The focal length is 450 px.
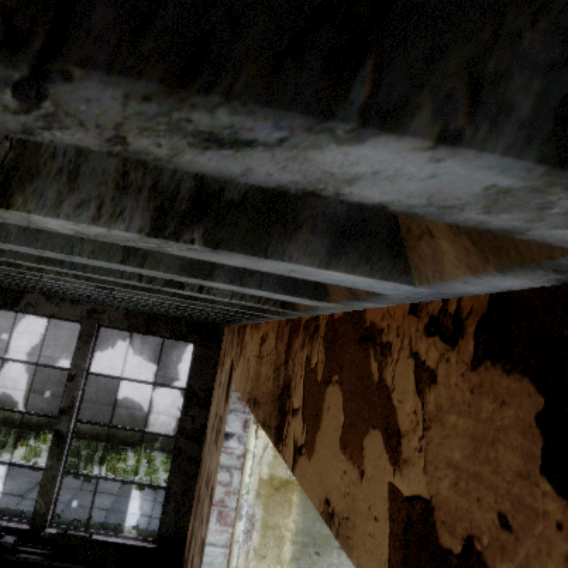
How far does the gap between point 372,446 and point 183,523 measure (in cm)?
751

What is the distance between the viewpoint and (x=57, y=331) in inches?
657

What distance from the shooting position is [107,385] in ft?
55.4

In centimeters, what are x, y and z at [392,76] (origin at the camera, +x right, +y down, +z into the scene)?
(7, -13, 28)

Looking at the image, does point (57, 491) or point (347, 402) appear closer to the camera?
point (347, 402)

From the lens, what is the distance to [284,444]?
207 centimetres

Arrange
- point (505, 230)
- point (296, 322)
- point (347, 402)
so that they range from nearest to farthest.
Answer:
point (505, 230) < point (347, 402) < point (296, 322)

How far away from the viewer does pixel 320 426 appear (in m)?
1.59

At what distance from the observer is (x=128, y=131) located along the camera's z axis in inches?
13.2

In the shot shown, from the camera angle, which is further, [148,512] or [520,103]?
[148,512]

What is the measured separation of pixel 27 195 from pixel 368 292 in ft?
2.40

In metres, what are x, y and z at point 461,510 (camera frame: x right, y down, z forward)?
(0.28, 0.35, 0.79)

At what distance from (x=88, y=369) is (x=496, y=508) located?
789cm

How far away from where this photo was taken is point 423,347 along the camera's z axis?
38.7 inches

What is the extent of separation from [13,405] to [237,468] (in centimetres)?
1501

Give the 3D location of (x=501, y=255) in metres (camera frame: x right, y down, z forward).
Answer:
(0.27, -0.04, 0.60)

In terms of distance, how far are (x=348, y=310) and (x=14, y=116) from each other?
4.04 ft

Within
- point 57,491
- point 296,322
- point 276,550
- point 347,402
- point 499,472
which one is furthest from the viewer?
point 57,491

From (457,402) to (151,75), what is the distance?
766 mm

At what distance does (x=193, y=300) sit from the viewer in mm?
2303

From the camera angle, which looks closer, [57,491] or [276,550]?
[276,550]

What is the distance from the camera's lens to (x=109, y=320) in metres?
7.65

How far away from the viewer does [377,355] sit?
121cm
